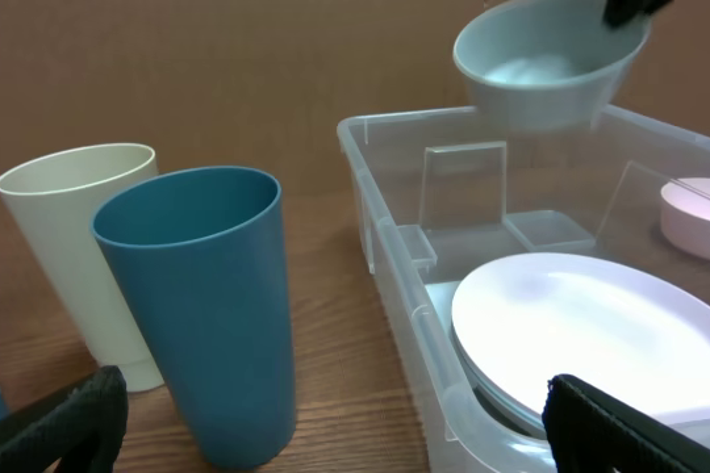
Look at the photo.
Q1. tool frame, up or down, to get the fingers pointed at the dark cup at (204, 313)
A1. Move down.

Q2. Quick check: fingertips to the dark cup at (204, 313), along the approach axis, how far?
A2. Something like 8.5 centimeters.

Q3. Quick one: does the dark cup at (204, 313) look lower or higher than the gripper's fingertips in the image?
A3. In the image, the dark cup at (204, 313) appears higher than the gripper's fingertips.

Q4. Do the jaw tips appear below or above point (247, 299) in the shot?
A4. In the shot, the jaw tips are below point (247, 299).

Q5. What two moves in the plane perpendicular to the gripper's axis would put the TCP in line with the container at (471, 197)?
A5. Shift 14.9 centimeters right and 10.0 centimeters down.

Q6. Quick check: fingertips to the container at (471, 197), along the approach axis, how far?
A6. Something like 38.5 centimeters.

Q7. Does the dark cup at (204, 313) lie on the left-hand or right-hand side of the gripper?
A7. My answer: left.

